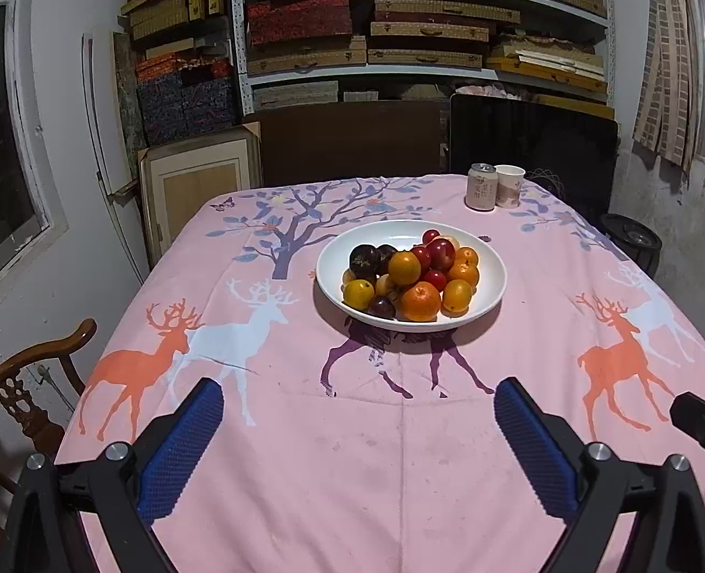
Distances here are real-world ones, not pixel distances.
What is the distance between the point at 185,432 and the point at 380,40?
1600 millimetres

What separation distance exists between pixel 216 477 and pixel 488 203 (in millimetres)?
670

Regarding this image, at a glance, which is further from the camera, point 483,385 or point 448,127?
point 448,127

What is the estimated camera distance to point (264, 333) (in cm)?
39.0

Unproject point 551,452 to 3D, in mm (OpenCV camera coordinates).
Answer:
(51, 42, 67)

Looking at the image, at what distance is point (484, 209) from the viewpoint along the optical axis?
656mm

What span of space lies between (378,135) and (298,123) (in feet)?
1.204

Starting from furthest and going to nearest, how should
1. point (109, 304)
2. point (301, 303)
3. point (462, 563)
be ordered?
1. point (109, 304)
2. point (301, 303)
3. point (462, 563)

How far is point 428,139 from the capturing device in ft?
4.649

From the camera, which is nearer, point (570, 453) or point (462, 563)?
point (570, 453)

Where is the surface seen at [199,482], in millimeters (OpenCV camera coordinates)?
(-135, 171, 234)

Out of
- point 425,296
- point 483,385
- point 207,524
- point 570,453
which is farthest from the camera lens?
point 425,296

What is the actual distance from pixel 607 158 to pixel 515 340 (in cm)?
171.8

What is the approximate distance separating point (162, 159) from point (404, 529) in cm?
170.8

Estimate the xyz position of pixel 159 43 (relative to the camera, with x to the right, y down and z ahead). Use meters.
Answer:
(-1.035, -1.296, 1.196)

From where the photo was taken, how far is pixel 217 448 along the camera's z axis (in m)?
0.263

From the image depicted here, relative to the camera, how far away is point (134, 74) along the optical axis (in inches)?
47.26

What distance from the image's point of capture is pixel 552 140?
1.299 meters

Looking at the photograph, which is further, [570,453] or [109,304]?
[109,304]

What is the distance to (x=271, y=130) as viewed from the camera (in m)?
1.375

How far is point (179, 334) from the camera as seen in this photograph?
0.389 m

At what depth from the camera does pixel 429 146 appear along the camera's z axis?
143.3 cm

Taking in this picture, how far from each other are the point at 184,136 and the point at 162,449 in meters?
1.781
